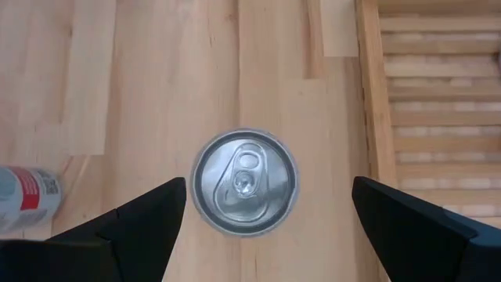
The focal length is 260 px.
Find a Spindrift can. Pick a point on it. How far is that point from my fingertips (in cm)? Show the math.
Where the fingertips would meet: pixel (272, 186), depth ≈ 10.9 cm
Spindrift can: pixel (30, 188), depth ≈ 21.3 cm
Forward = object depth - fingertip depth = 21.3 - 10.9 = 10.4 cm
Right of the fingertips ≈ -19.5 cm
Down from the fingertips ≈ 2.0 cm
Straight-line distance = √(forward² + right² + down²) = √(10.4² + (-19.5)² + 2.0²) = 22.2 cm
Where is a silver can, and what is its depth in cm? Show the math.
Position in the image: (244, 175)
Edges: (245, 128), (245, 236)
Apparent size = 236 - 128 = 108 px
True size ≈ 5.8 cm
Distance = focal length × true size / apparent size = 260 × 5.8 / 108 = 14.0 cm
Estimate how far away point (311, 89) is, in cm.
27.4
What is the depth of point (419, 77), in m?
0.28
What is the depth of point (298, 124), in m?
0.27
